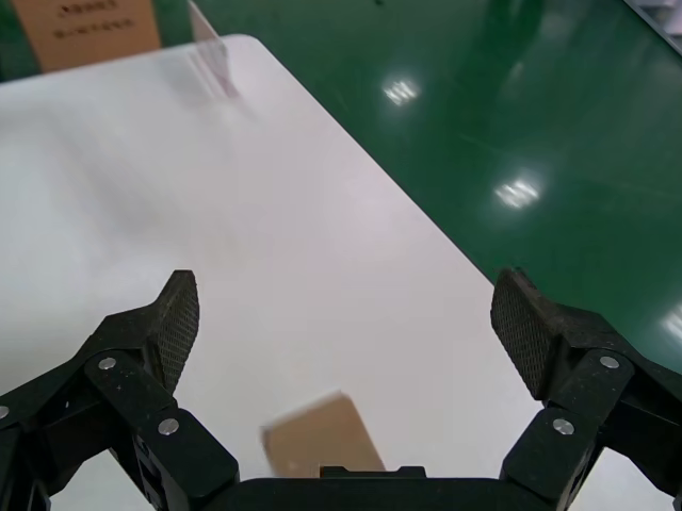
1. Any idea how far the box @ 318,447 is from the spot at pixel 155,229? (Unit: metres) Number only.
0.443
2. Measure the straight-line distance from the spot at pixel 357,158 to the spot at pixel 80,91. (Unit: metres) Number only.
0.483
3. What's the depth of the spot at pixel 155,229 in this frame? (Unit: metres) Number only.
0.583
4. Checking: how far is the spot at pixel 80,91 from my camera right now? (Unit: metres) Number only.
0.751
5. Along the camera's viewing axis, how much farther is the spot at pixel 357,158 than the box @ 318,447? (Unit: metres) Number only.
0.445
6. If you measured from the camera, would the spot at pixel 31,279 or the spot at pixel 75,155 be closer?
spot at pixel 31,279
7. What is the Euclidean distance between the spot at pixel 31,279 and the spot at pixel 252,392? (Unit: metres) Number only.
0.307
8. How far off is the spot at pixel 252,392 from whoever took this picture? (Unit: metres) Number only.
0.460
